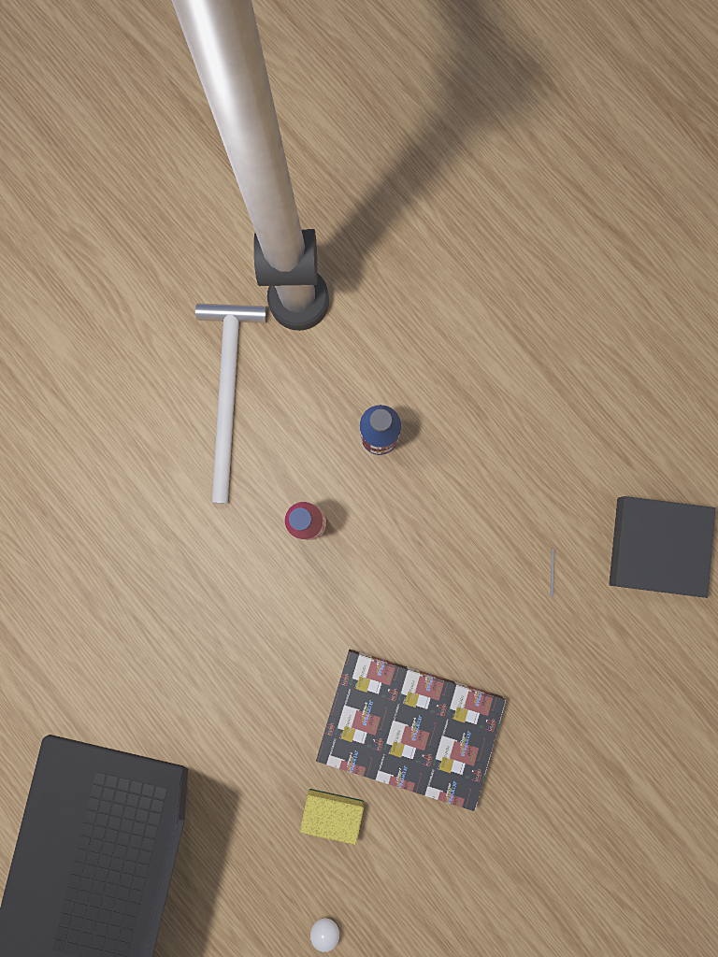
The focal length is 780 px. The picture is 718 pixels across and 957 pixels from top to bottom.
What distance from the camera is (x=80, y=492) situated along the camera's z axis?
122.8 cm

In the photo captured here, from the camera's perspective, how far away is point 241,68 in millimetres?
609

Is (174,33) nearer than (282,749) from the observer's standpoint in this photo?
No

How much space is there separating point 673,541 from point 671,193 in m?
0.563

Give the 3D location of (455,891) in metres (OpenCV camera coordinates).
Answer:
(0.145, 0.618, 1.164)

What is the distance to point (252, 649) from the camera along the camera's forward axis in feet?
3.941

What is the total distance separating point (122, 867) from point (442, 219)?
3.673 ft

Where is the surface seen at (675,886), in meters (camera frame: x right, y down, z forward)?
(0.472, 0.609, 1.159)

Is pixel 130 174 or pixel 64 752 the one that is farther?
pixel 130 174

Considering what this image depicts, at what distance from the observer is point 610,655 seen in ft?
3.908

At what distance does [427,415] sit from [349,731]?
49.7cm

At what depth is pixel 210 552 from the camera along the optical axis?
121.6 centimetres

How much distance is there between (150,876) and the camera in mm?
1161

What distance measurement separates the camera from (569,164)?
1.263 m

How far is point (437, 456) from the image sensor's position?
4.014ft

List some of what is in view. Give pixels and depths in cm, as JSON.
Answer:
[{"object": "bottle", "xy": [305, 521], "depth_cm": 104.8}, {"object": "laptop", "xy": [93, 853], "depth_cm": 116.5}]

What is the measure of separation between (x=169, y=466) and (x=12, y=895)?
2.238 ft

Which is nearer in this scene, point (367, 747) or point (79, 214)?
point (367, 747)
